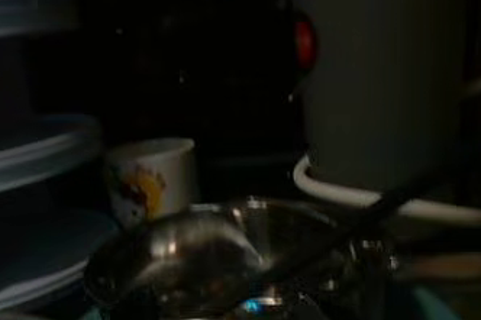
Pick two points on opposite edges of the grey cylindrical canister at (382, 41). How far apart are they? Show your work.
Real size ~ 10.0 cm
Endpoints: (319, 49), (464, 33)
Apparent size = sqrt((464 - 319)**2 + (49 - 33)**2) = 146 px
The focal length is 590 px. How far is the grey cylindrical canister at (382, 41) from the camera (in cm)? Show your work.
Distance from the camera = focal length * real size / apparent size = 590 * 10.0 / 146 = 40.4 cm
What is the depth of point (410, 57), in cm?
39.7
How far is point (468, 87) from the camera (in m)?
0.459
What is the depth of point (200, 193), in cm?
55.5
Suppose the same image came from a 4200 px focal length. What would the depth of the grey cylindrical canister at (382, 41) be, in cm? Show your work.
Distance from the camera = focal length * real size / apparent size = 4200 * 10.0 / 146 = 287.7 cm
